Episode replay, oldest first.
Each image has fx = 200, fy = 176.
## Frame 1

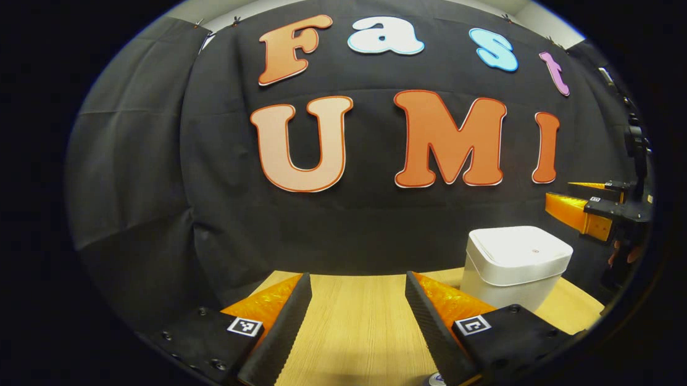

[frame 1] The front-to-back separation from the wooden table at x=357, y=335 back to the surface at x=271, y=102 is 0.16 metres.
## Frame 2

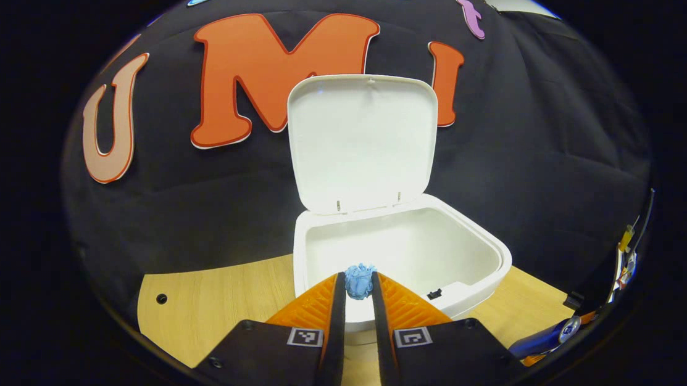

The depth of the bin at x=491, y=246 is 0.15 metres.
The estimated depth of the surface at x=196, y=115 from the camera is 0.25 metres.
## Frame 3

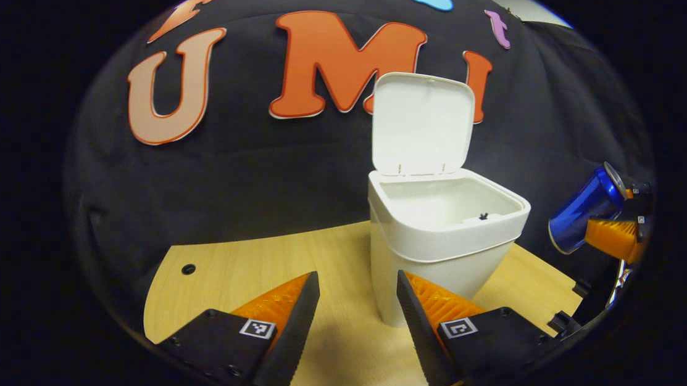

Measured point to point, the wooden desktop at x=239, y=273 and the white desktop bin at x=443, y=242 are 0.50 metres apart.
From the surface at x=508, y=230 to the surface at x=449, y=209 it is 0.18 metres.
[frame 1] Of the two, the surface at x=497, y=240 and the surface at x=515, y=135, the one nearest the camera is the surface at x=497, y=240.
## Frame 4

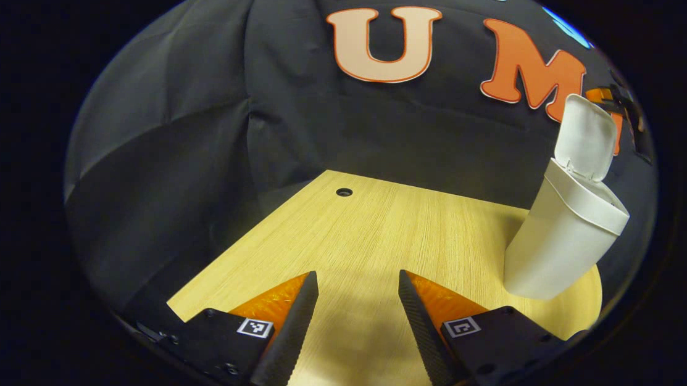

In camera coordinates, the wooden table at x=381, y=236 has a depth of 0.48 metres.
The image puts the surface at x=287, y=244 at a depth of 0.45 metres.
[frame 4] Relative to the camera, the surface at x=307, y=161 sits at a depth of 0.69 metres.
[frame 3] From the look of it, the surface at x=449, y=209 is 0.34 metres from the camera.
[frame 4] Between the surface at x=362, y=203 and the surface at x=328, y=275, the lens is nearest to the surface at x=328, y=275.
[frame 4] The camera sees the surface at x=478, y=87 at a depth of 0.34 metres.
